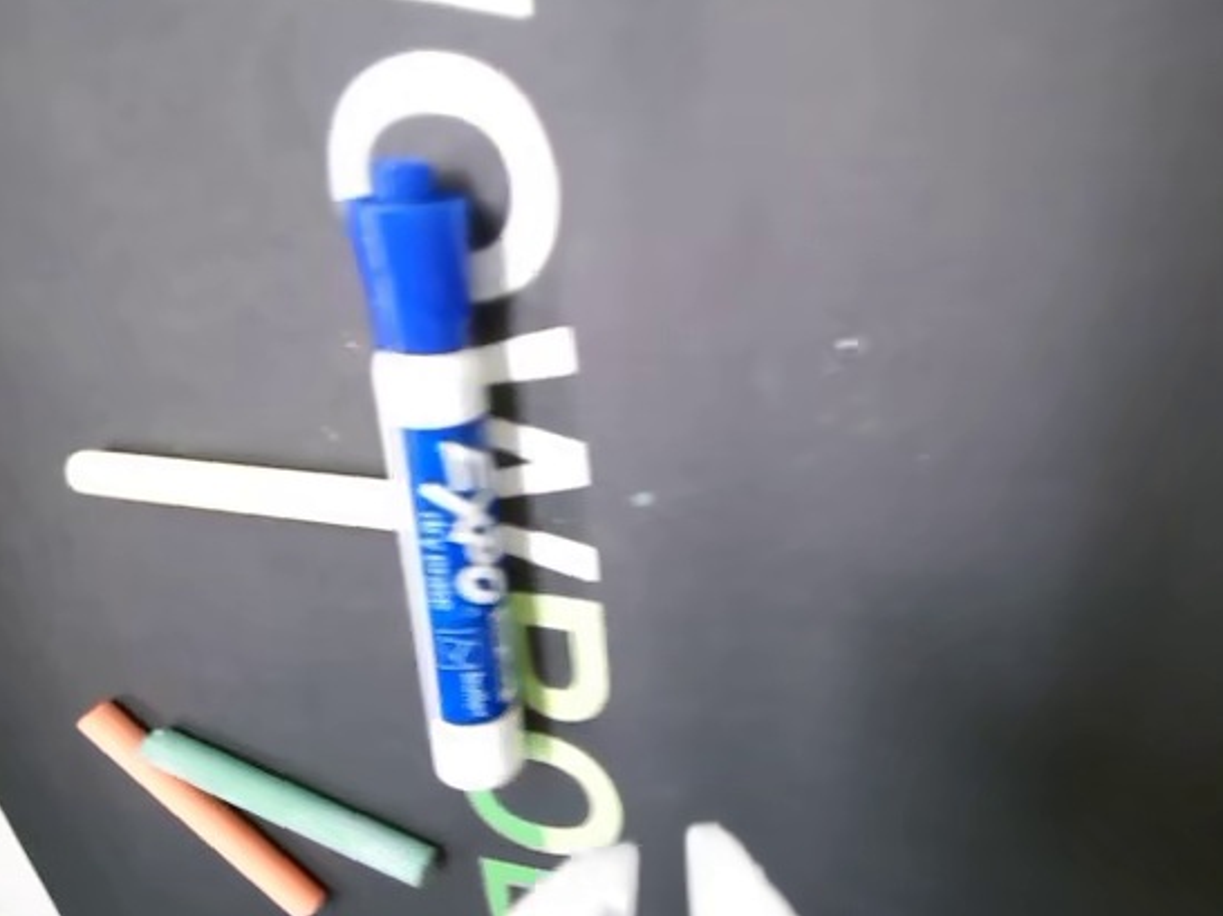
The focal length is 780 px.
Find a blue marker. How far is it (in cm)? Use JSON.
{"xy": [406, 229], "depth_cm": 11.5}
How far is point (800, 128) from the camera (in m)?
0.110
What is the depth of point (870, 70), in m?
0.105
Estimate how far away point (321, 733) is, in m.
0.194
